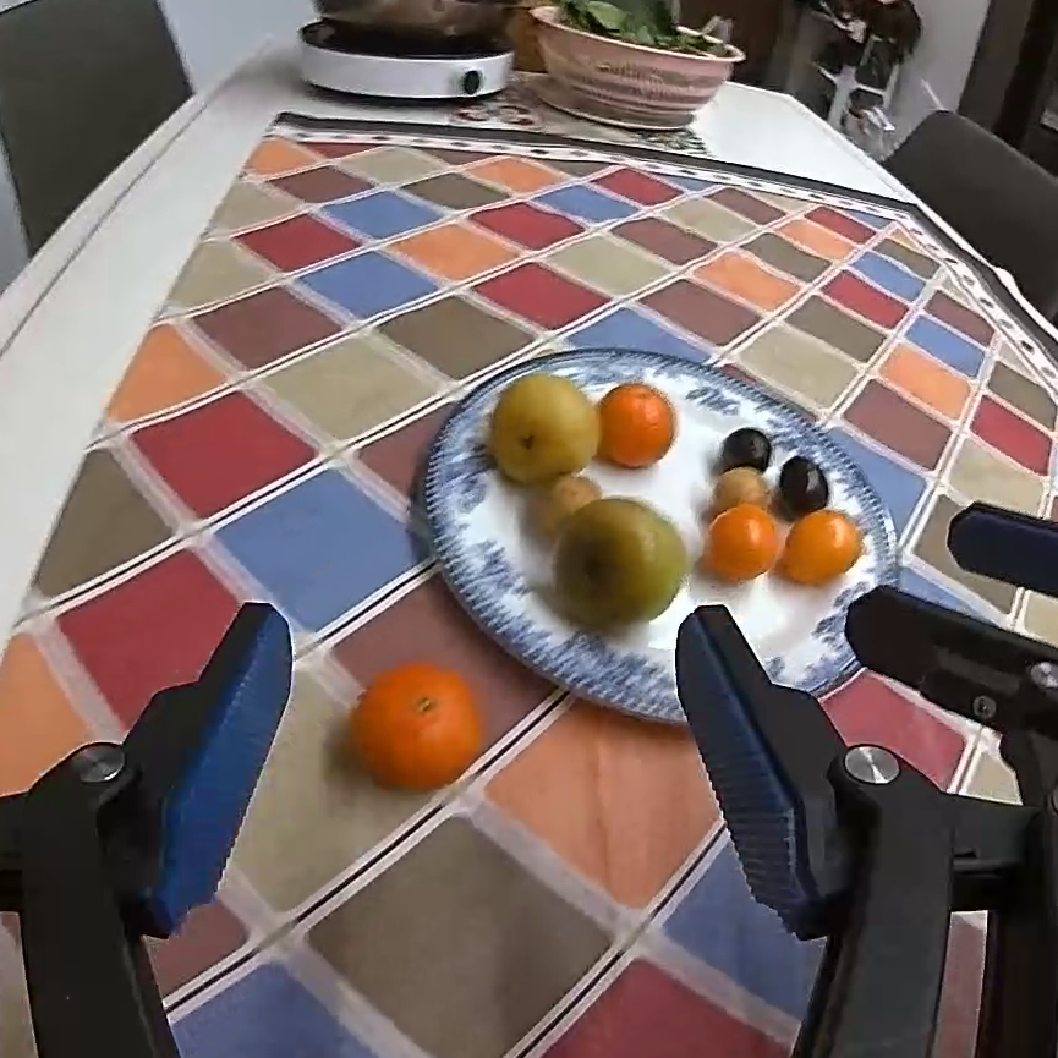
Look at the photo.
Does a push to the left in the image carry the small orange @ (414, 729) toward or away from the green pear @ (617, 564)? away from
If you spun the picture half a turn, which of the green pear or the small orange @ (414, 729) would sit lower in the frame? the green pear
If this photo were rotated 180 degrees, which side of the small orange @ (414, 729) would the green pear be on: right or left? left
